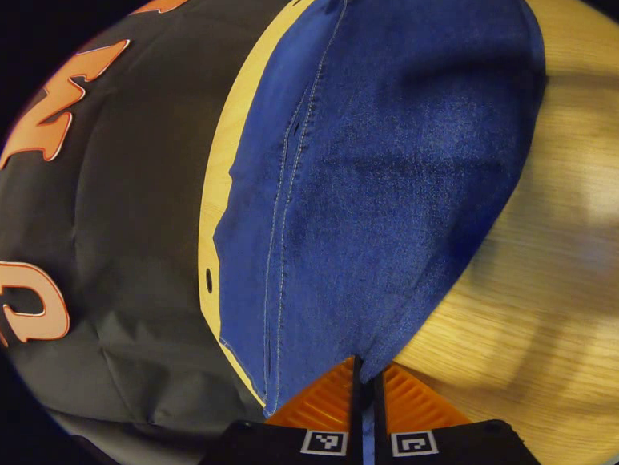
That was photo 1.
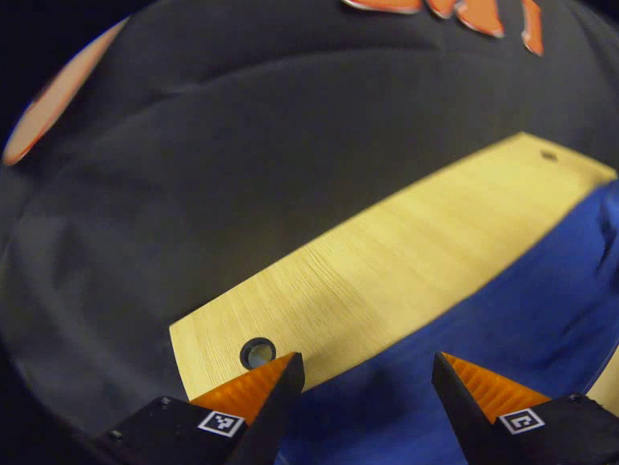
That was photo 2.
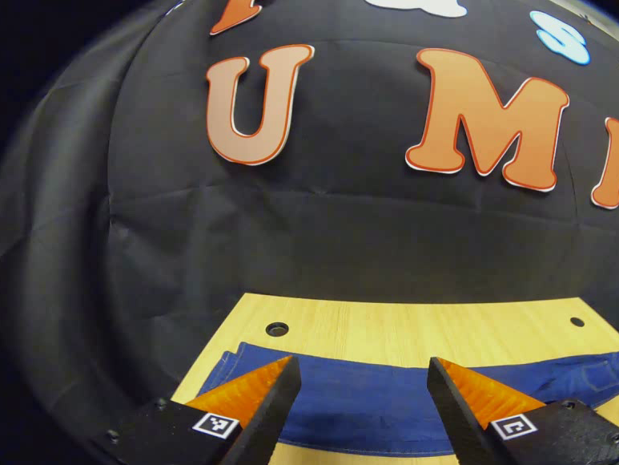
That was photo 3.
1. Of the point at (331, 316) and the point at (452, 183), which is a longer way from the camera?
point at (331, 316)
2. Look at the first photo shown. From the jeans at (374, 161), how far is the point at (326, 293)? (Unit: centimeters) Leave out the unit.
10.4
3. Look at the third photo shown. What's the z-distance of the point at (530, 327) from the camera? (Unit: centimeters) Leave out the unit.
44.5
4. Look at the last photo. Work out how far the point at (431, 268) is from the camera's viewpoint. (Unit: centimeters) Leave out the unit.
55.3
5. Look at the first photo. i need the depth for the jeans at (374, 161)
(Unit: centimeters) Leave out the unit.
14.1
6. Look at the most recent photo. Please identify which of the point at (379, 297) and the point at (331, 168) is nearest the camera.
point at (331, 168)
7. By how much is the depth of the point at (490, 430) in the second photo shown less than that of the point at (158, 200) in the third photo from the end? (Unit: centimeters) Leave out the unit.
57.4
